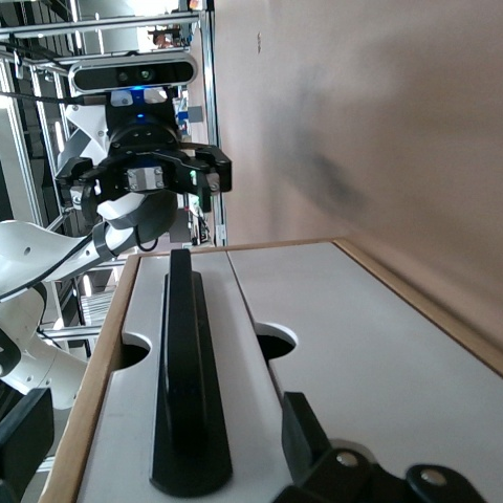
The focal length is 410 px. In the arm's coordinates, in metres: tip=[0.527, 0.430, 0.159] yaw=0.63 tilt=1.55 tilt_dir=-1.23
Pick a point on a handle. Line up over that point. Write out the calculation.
Handle: at (187, 367)
Going straight down, the gripper lands at: (170, 400)
Error right in the picture ≈ -0.013 m, after correcting for the viewing angle (in raw pixels, the point is right of the landing spot)
Error up in the picture ≈ 0.007 m
Picture right, in the arm's axes = (cos(yaw), sin(yaw)) = (cos(0.63), sin(0.63)) = (0.808, 0.589)
Picture up, in the arm's axes = (-sin(yaw), cos(yaw)) = (-0.589, 0.808)
Move = error right × picture right + error up × picture up = -0.013 × (0.808, 0.589) + 0.007 × (-0.589, 0.808) = (-0.015, -0.002) m
Target = tip + move = (0.527, 0.430) + (-0.015, -0.002) = (0.512, 0.428) m
Length of the move = √((-0.015)² + (-0.002)²) = 0.015 m
Lined up already (within 0.02 m)? 0.015 < 0.02, so yes
